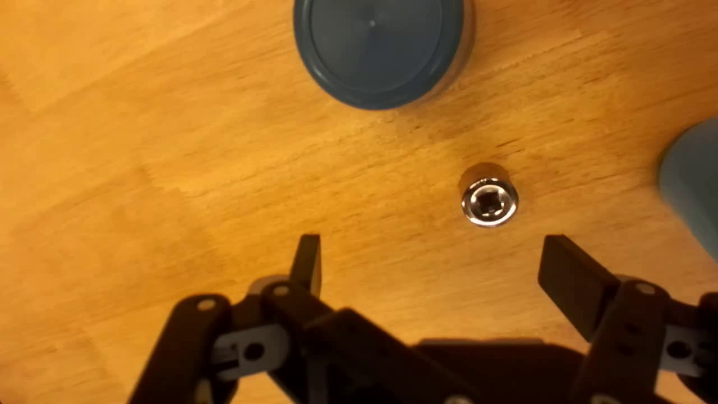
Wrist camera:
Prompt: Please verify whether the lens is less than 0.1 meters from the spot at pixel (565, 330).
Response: no

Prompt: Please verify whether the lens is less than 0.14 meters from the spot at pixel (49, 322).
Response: no

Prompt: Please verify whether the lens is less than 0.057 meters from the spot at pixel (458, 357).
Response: no

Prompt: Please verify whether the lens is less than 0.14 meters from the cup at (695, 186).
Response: no

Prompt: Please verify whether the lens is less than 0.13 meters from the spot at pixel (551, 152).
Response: no

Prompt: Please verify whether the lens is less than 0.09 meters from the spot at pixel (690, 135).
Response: no

